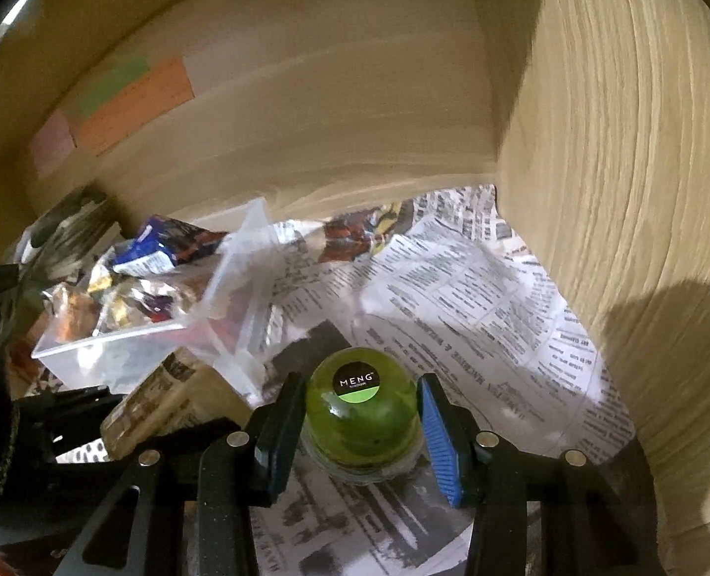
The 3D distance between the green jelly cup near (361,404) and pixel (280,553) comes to 0.095 metres.
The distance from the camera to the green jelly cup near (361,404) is 0.088 metres.
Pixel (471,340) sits 0.187 metres from the camera.
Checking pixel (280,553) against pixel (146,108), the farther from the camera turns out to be pixel (146,108).
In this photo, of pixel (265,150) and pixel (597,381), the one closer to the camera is pixel (597,381).
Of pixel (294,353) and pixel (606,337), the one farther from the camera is pixel (294,353).
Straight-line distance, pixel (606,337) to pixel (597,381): 0.026 metres.
